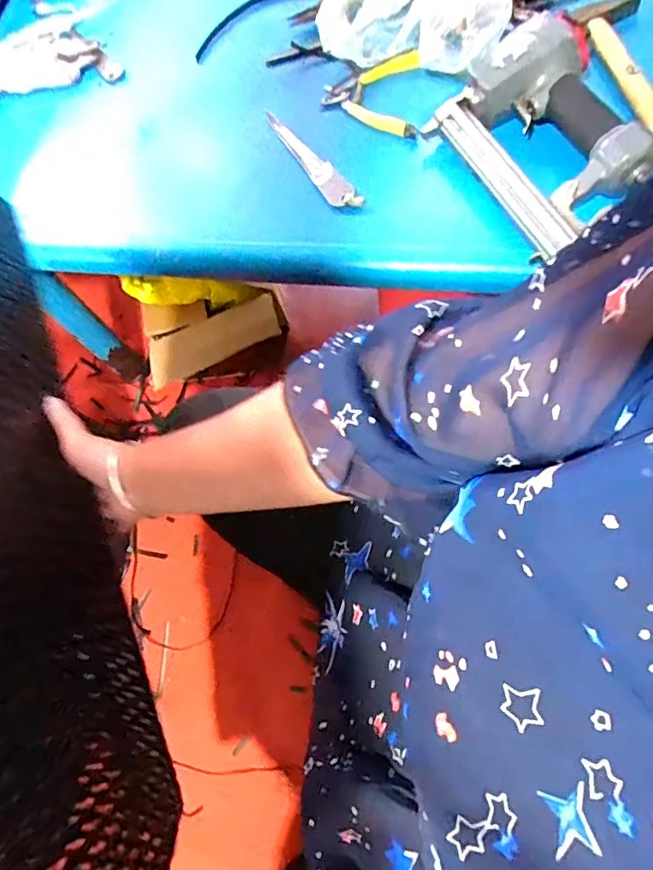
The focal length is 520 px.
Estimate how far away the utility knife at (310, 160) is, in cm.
58.2
